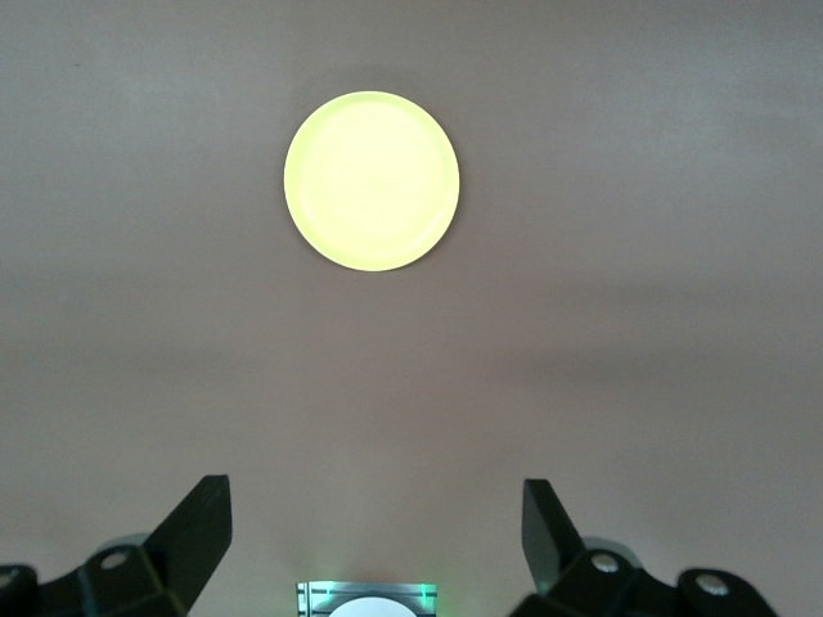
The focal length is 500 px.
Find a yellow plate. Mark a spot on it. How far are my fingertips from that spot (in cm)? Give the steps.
Where the fingertips would meet: at (382, 491), depth ≈ 16.4 cm
Yellow plate: at (370, 180), depth ≈ 54.0 cm
Ahead = object depth - fingertip depth = 54.0 - 16.4 = 37.6 cm
Right of the fingertips ≈ -3.7 cm
Down from the fingertips ≈ -20.1 cm
Distance = sqrt(ahead^2 + right^2 + down^2) = sqrt(37.6^2 + (-3.7)^2 + (-20.1)^2) = 42.8 cm
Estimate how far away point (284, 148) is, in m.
0.536
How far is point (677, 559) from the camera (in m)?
0.679
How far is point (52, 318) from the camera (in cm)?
58.6
